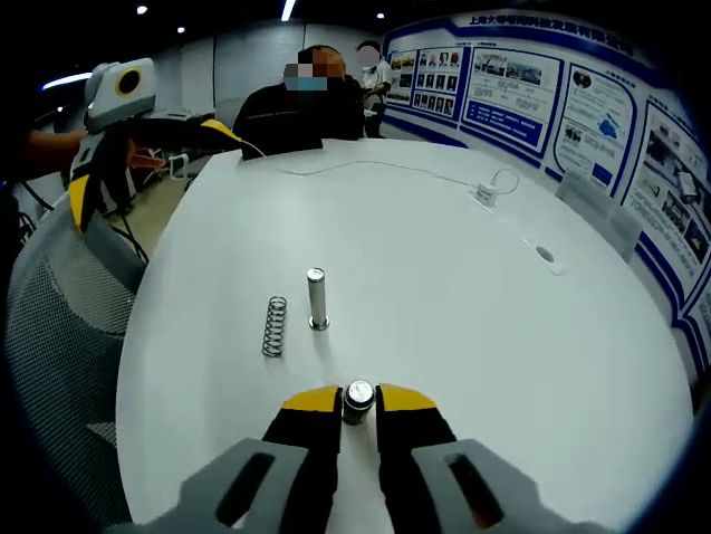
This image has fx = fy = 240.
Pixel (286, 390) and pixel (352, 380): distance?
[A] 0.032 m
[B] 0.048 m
B
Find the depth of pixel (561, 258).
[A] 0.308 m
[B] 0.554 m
A
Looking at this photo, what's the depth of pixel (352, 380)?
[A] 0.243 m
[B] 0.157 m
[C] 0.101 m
B
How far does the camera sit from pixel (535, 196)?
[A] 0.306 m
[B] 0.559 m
B
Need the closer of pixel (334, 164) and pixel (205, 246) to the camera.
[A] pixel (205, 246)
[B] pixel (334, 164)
A
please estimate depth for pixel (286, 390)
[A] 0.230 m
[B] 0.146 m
B
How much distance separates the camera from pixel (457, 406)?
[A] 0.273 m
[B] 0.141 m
B
